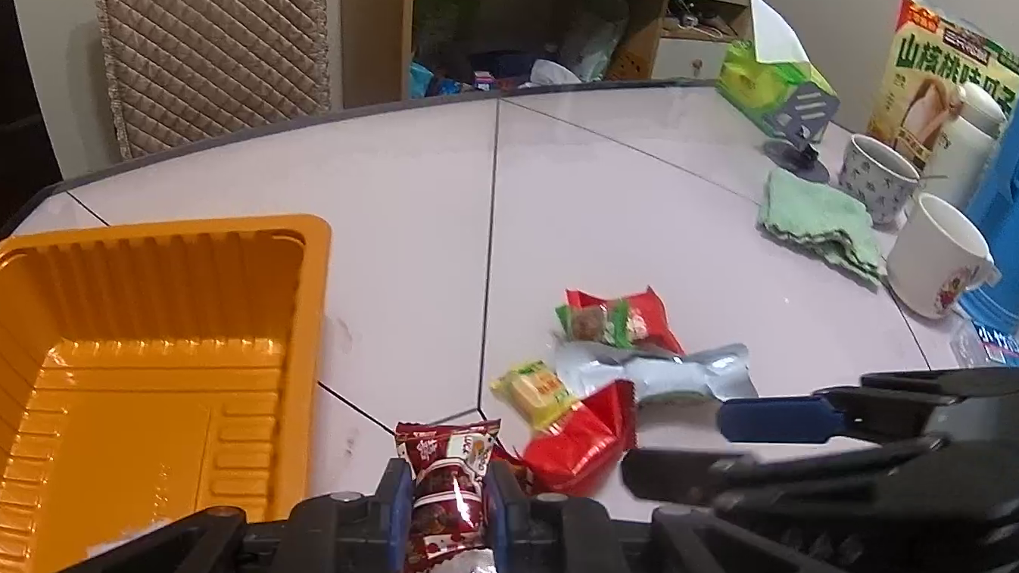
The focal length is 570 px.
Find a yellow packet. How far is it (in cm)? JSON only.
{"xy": [531, 386], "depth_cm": 28.8}
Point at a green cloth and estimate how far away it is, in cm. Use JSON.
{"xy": [821, 219], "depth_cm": 41.1}
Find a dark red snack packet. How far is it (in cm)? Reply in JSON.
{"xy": [447, 458], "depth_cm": 15.6}
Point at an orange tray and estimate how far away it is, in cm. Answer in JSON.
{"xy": [110, 383], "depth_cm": 28.0}
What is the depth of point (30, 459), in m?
0.239
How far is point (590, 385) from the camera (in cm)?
29.8
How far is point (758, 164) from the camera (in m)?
0.521
